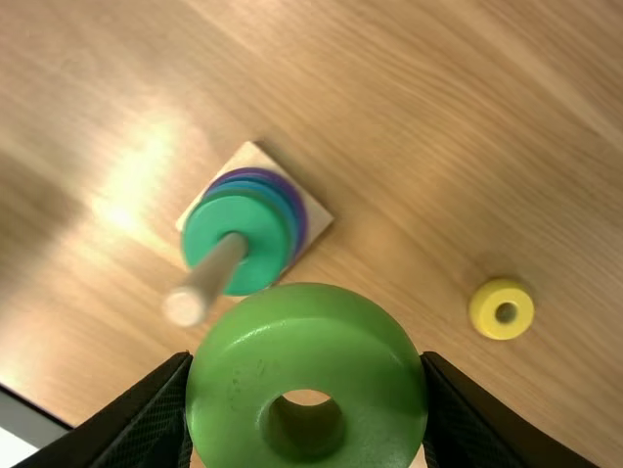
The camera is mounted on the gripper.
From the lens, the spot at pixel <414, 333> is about 32.0 cm away.
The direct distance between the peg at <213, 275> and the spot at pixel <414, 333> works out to 22.0 cm.
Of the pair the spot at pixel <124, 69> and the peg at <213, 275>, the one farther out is the spot at pixel <124, 69>.
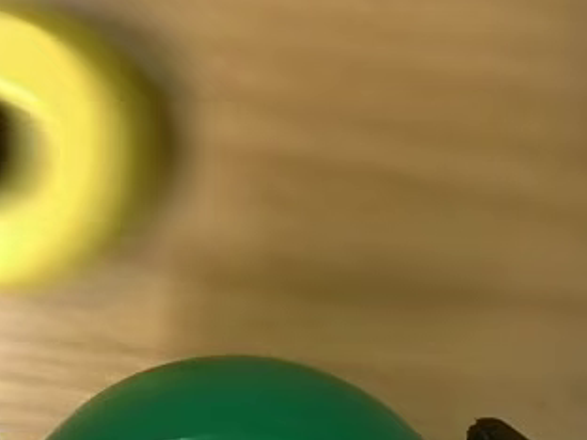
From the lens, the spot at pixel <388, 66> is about 13.1 cm away.
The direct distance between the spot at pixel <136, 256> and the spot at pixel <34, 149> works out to 3.1 cm.
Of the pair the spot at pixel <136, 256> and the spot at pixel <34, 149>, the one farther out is the spot at pixel <136, 256>.
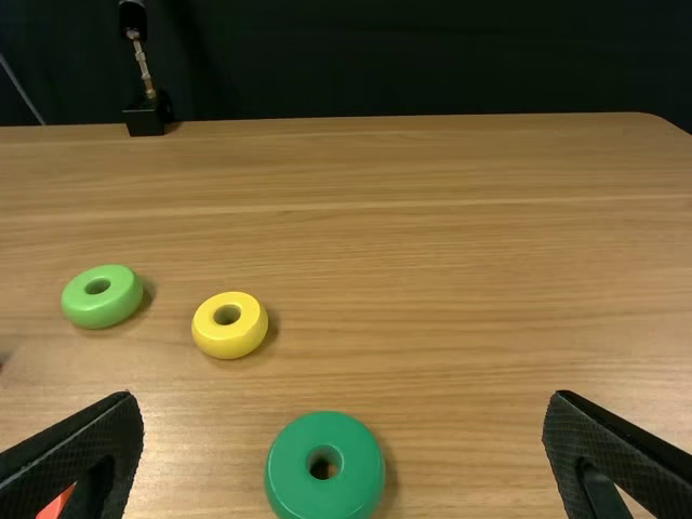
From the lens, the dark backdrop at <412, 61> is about 62.5 cm away.
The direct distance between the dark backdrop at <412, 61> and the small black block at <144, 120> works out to 39.0 cm.
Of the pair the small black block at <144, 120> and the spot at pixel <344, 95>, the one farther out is the spot at pixel <344, 95>.
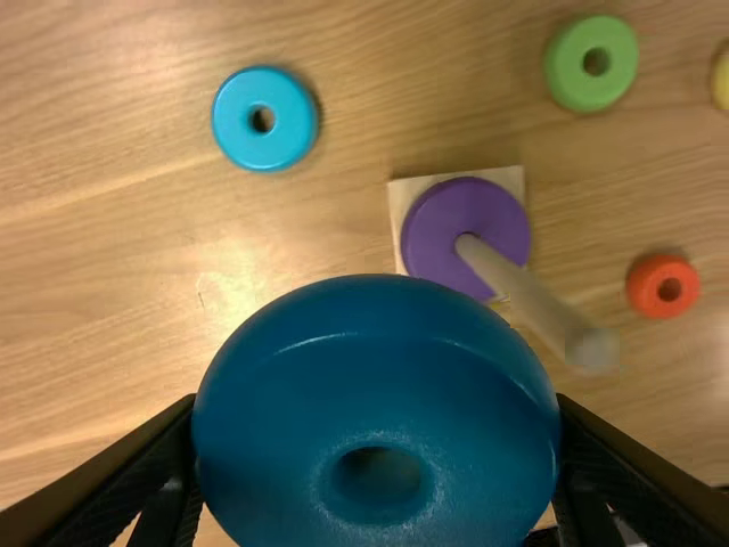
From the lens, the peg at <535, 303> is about 15.9 cm away.
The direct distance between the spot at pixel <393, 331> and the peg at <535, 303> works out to 10.7 cm.
